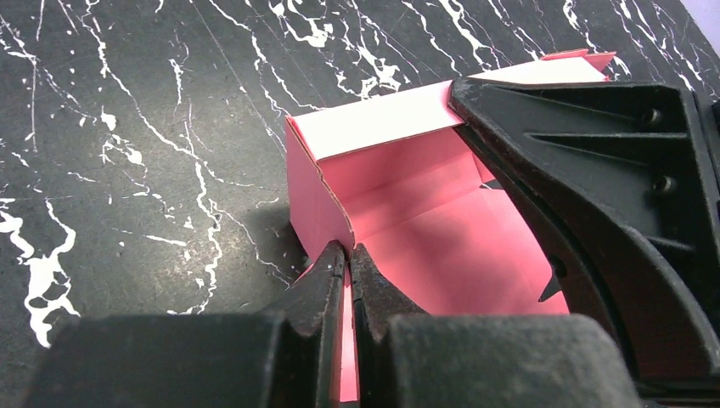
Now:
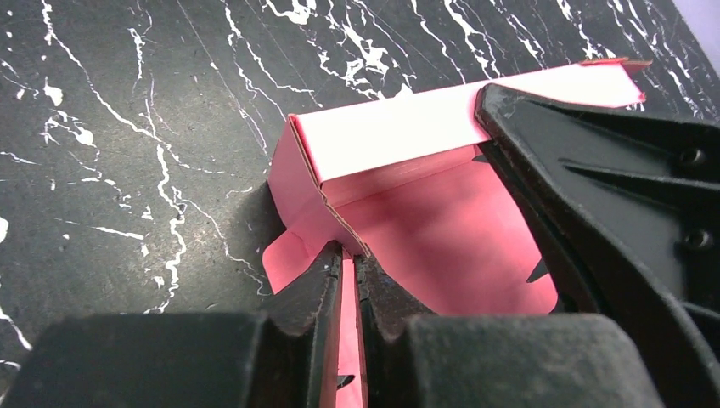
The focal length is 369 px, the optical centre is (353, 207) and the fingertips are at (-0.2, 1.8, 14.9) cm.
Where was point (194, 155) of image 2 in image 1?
[227, 170]
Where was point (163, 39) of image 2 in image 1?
[198, 67]
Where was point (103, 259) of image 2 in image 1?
[152, 263]
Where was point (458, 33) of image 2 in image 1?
[466, 48]
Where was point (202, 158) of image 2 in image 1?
[234, 173]
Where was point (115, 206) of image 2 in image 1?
[161, 216]
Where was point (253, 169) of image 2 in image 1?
[279, 181]
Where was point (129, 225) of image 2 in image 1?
[173, 234]
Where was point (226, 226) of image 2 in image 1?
[257, 233]
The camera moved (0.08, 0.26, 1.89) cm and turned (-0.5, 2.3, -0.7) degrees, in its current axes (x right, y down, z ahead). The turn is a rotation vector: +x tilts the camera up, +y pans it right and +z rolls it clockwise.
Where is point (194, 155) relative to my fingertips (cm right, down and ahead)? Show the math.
Same point in image 1: (227, 170)
Lens distortion: small
Without the rotation = (227, 170) rotated by (0.5, -2.3, 0.7) degrees = (211, 165)
Parallax in x = 211 - 194 = 17 px
Pixels from centre = 211 - 353 = -142 px
Depth = (focal length * move right - pixels from centre * move ahead) / parallax = (369 * 0.08 - (-142) * 1.89) / 17 = (29.52 - (-268.38)) / 17 = 297.9 / 17 = 17.5 cm
Right of the camera = (x - centre x) * depth / focal length = (194 - 353) * 17.5 / 369 = -7.5 cm
Down from the camera = (y - centre y) * depth / focal length = (155 - 207) * 17.5 / 369 = -2.5 cm
From the fingertips = (right, down, depth) - fingertips = (-7.5, -2.5, 17.5) - (-0.2, 1.8, 14.9) = (-7.3, -4.3, 2.6) cm
Between the fingers? no
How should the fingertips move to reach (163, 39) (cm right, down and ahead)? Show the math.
Same point in image 1: (198, 67)
Lens distortion: small
Without the rotation = (198, 67) rotated by (0.5, -2.3, 0.7) degrees = (181, 59)
Parallax in y = 59 - 39 = 20 px
Pixels from centre = 59 - 207 = -148 px
Depth = (focal length * move down - pixels from centre * move ahead) / parallax = (369 * 0.26 - (-148) * 1.89) / 20 = (95.94 - (-279.72)) / 20 = 375.66 / 20 = 18.8 cm
Right of the camera ≈ -9.8 cm
Down from the camera ≈ -8.7 cm
From the fingertips = (right, down, depth) - fingertips = (-9.8, -8.7, 18.8) - (-0.2, 1.8, 14.9) = (-9.6, -10.5, 3.9) cm
Between the fingers? no
